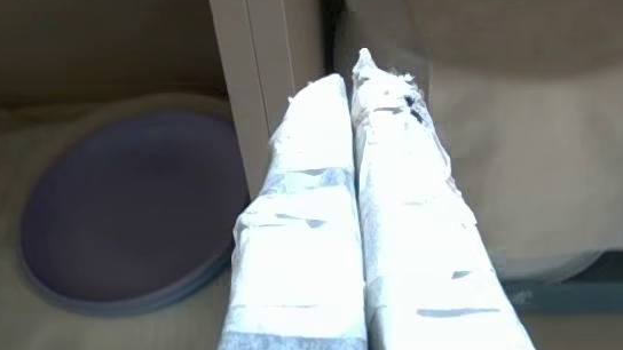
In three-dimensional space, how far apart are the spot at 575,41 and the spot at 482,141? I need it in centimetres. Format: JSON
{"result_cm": 8.2}
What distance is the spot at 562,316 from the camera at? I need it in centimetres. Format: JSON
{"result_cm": 57.9}
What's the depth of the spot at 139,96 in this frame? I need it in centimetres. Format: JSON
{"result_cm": 71.8}
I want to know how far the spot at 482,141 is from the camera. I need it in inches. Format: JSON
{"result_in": 17.9}
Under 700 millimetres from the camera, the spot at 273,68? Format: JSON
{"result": true}
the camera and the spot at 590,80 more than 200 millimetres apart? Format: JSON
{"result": true}
